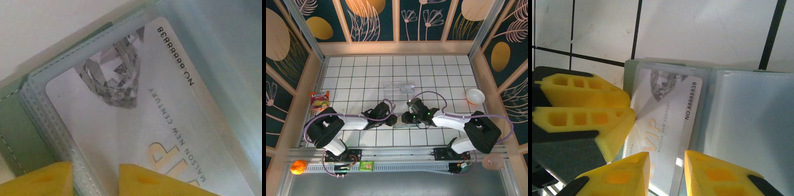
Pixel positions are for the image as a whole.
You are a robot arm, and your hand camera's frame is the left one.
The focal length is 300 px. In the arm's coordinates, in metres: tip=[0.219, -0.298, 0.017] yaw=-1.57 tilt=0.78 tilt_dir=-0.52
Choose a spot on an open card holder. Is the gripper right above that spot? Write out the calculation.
Open card holder: pixel (4, 128)
Where the gripper would land: (94, 178)
Gap right in the picture ≈ -0.028 m
Gap up in the picture ≈ 0.015 m
Picture right, in the arm's axes = (cos(yaw), sin(yaw)) = (cos(-1.57), sin(-1.57)) = (0.001, -1.000)
Picture up, in the arm's axes = (-sin(yaw), cos(yaw)) = (1.000, 0.001)
Move = gap right × picture right + gap up × picture up = -0.028 × (0.001, -1.000) + 0.015 × (1.000, 0.001) = (0.015, 0.028) m
Target = tip + move = (0.219, -0.298) + (0.015, 0.028) = (0.234, -0.270) m
Length of the move = √(0.015² + 0.028²) = 0.032 m
Lined up (within 0.02 m)? 0.032 ≥ 0.02, so no
